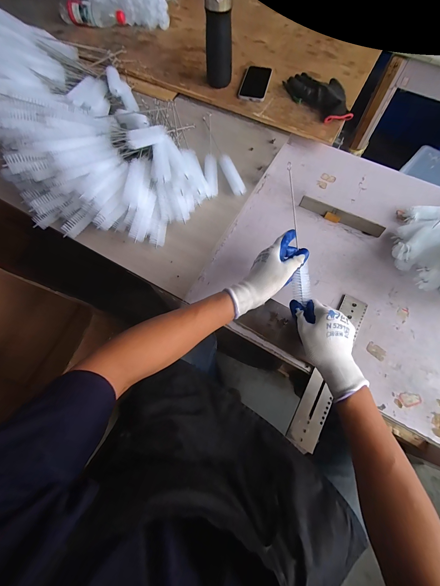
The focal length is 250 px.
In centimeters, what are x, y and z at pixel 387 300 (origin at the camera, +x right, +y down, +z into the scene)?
(36.0, 1.2, 52.6)

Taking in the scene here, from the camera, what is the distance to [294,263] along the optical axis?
41.3cm

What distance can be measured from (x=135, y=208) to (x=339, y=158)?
1.874 feet

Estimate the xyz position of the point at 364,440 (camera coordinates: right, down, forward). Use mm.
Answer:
(188, 187, 334)

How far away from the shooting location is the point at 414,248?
47.7 cm

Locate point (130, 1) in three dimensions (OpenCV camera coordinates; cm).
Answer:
(-31.4, -103.6, 80.7)

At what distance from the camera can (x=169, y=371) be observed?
586 millimetres

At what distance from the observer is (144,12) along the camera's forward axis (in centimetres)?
82.6

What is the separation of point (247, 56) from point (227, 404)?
108.8 cm

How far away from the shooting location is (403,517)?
11.43 inches

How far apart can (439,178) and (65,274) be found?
2.12 m

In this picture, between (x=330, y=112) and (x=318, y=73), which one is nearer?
(x=330, y=112)

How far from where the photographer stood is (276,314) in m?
0.51

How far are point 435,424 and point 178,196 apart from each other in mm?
660

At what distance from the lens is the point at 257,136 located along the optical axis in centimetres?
67.2

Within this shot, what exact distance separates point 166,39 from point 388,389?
4.134 feet

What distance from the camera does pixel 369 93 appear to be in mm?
1016

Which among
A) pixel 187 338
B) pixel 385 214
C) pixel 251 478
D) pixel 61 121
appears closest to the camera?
pixel 187 338

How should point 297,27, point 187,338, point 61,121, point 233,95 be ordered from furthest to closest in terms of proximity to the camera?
1. point 297,27
2. point 233,95
3. point 61,121
4. point 187,338

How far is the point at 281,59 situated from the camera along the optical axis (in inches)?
30.25

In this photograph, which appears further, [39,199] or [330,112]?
[330,112]

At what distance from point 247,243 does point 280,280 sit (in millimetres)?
209

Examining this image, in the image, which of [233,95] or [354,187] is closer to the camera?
[354,187]
